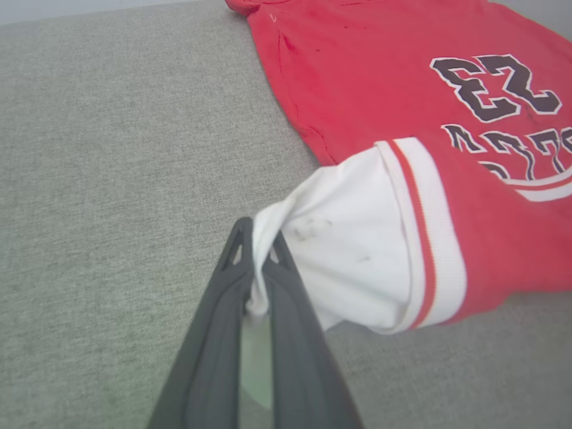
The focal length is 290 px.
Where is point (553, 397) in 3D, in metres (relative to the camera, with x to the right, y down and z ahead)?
(0.126, 0.087, 0.139)

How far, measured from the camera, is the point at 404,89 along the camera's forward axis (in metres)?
0.225

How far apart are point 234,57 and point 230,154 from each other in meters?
0.109

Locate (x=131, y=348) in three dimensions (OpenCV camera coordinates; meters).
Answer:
(-0.067, 0.058, 0.122)

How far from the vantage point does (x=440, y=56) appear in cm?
25.5

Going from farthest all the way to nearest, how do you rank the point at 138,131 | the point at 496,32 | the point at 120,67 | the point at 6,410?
1. the point at 496,32
2. the point at 120,67
3. the point at 138,131
4. the point at 6,410

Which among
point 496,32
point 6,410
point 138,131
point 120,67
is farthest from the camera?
point 496,32

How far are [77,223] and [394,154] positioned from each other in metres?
0.156

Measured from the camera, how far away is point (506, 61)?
260 mm

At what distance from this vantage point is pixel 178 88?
8.11 inches

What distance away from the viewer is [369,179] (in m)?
0.108

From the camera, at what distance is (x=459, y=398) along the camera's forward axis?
0.133m

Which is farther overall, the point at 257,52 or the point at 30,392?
the point at 257,52

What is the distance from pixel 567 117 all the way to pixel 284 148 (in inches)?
8.91

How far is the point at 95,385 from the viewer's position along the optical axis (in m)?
0.115

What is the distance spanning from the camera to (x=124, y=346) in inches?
4.81

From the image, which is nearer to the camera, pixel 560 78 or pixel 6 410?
pixel 6 410

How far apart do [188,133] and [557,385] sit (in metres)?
0.239

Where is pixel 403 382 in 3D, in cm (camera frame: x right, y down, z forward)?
(5.2, 7.5, 13.3)

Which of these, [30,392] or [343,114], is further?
[343,114]

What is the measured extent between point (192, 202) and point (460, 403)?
0.160 metres

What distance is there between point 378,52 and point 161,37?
19.4 cm

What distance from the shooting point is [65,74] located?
20.9 cm
